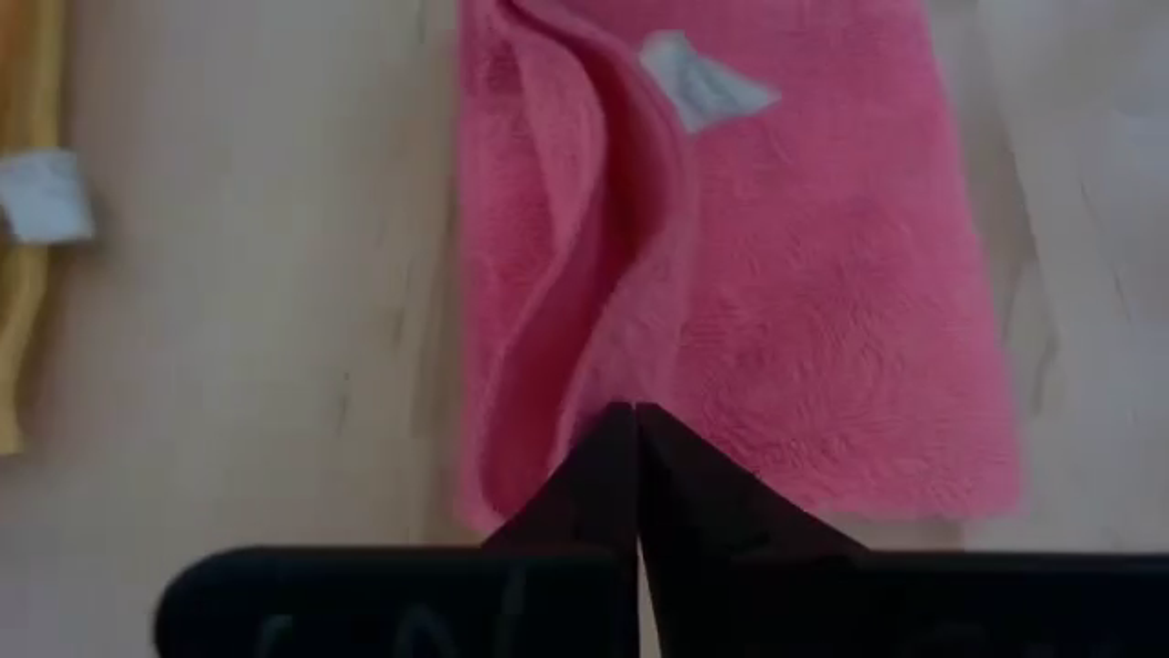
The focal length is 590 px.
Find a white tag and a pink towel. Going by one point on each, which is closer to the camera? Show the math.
White tag: pixel (42, 185), depth ≈ 12.0 cm
Pink towel: pixel (724, 273), depth ≈ 14.9 cm
Depths: 12.0 < 14.9
Closer: white tag
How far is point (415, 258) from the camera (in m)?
0.145
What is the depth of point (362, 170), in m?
0.149
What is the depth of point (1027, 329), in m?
0.177
